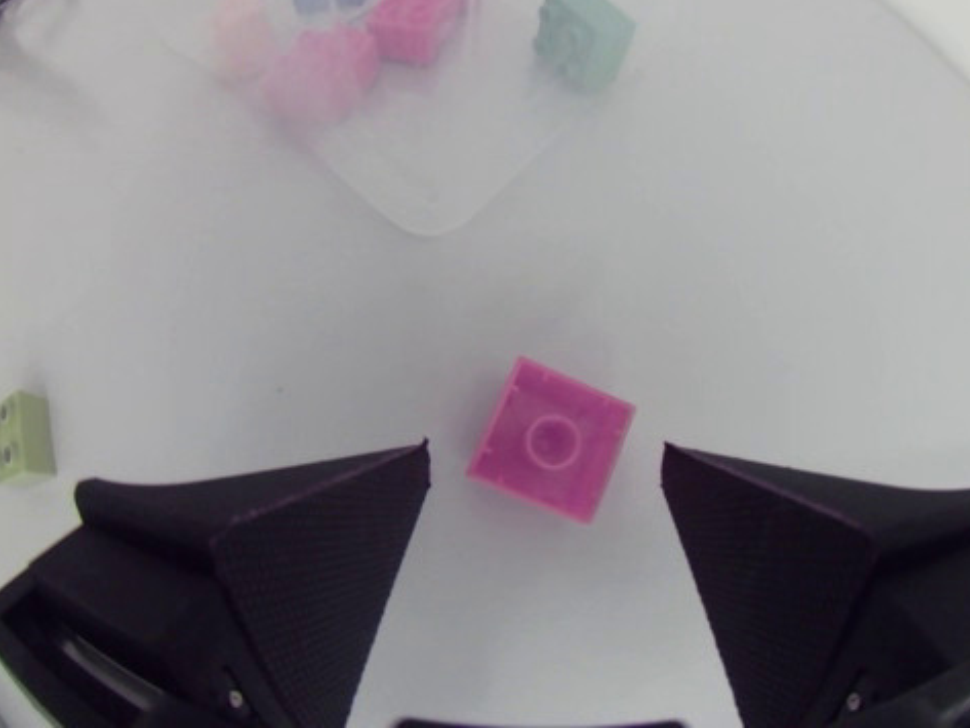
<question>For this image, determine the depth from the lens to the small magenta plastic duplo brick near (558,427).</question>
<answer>Around 10.8 centimetres.</answer>
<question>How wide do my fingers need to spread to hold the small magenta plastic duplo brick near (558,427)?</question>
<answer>Around 3.1 centimetres.</answer>
